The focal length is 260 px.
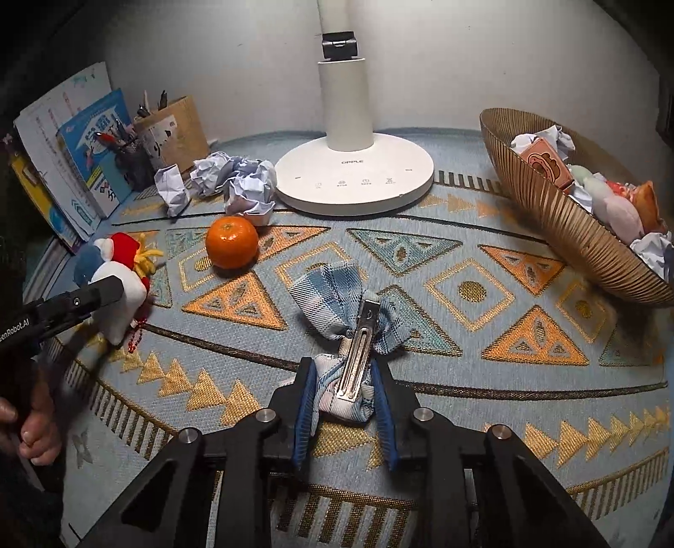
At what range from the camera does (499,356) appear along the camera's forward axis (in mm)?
125

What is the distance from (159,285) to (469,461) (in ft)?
0.792

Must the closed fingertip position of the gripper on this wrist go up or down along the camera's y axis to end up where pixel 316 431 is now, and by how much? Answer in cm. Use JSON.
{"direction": "down", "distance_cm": 2.9}

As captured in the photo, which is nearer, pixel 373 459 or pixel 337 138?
pixel 373 459

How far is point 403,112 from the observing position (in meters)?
0.254

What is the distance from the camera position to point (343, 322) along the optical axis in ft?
0.415

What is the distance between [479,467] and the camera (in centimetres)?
6.0

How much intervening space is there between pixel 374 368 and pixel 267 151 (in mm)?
319

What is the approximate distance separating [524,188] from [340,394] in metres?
0.166

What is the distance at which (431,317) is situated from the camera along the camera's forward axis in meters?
0.144

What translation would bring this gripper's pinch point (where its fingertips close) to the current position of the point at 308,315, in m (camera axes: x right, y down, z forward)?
(-0.017, -0.028, 0.000)

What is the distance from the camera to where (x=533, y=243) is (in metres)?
0.168

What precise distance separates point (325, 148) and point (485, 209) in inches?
6.95

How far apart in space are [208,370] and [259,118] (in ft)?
1.113

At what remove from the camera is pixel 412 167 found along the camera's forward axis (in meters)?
0.210

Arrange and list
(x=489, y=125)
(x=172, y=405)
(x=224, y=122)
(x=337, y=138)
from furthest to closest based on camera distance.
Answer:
(x=224, y=122) → (x=337, y=138) → (x=489, y=125) → (x=172, y=405)

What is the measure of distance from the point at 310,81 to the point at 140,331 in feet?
1.084

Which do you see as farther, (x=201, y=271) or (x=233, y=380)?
(x=201, y=271)

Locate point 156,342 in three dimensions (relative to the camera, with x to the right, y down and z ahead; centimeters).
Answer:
(-13.5, 3.2, 15.4)

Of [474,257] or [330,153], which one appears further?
[330,153]

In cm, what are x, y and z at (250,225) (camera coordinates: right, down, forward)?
(-6.4, -5.2, 17.3)

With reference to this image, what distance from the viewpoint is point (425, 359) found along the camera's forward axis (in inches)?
5.15

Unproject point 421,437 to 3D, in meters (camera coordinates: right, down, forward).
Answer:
(0.025, 0.043, 0.070)

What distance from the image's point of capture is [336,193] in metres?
0.195

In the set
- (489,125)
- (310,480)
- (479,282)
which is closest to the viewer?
(310,480)

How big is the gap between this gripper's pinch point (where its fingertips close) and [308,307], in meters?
0.036

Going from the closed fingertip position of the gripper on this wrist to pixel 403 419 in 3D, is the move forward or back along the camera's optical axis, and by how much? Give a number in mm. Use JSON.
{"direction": "back", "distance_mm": 52}
